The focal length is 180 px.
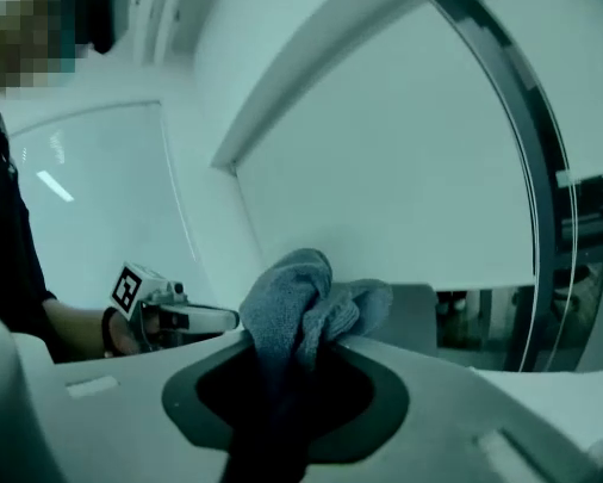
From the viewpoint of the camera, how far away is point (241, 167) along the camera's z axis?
1.05m

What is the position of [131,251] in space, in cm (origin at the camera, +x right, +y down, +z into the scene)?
(-92.2, 5.4, 75.2)

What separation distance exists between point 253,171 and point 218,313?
0.92 meters

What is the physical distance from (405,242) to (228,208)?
0.99 meters

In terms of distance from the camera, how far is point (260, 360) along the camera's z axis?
0.09 m

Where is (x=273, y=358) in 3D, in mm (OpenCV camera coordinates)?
(-14, 62, 85)

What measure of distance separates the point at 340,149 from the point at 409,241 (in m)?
0.37

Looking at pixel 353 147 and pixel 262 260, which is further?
pixel 262 260

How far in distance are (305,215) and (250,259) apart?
1.766ft

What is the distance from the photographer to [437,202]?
414 mm

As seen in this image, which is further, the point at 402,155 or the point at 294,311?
the point at 402,155

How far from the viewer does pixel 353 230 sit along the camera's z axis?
0.63 meters

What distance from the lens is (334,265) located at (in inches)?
29.10

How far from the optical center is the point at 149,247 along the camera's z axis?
815 millimetres

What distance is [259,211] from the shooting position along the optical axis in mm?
1040

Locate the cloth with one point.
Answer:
(300,297)

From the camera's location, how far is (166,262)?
860 millimetres

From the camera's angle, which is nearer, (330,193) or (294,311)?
(294,311)
